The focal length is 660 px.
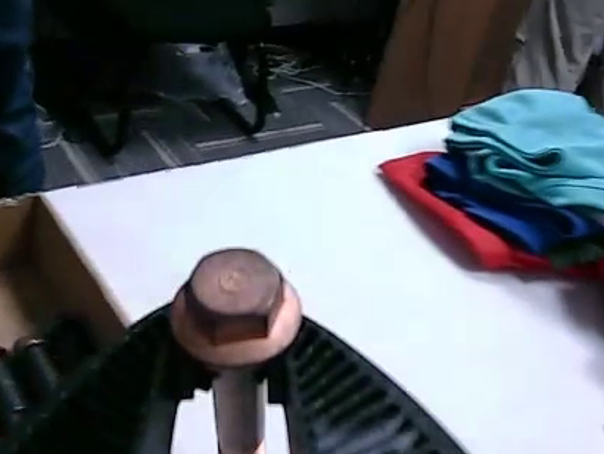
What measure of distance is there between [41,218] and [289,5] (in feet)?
7.204

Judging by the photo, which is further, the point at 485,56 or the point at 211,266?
the point at 485,56

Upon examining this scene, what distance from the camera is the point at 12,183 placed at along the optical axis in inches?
43.24

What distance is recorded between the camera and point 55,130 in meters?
1.858

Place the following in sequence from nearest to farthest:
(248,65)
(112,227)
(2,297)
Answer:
(2,297), (112,227), (248,65)

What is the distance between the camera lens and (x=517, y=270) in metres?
0.491

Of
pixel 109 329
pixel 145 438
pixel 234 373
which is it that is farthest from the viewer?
pixel 109 329

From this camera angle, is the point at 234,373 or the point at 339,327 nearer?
the point at 234,373

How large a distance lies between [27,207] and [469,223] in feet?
0.995

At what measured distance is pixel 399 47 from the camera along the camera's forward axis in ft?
6.931

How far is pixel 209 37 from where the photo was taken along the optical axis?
1679mm

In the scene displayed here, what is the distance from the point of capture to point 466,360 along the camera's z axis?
1.347ft

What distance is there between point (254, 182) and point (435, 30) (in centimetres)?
160.9

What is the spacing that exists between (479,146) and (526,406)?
210mm

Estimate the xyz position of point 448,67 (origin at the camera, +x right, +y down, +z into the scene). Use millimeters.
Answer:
(428, -468, 1958)

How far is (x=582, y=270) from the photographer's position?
1.621ft

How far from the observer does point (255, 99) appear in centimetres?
217.6

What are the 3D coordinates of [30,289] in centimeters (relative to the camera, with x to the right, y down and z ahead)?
(-15.9, 3.7, 38.4)

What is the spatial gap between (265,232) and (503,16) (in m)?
1.599

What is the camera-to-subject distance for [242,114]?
2139mm

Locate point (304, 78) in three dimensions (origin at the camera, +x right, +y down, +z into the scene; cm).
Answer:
(0.8, -54.8, 244.4)

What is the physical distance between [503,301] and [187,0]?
144.2 cm

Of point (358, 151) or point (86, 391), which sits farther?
point (358, 151)
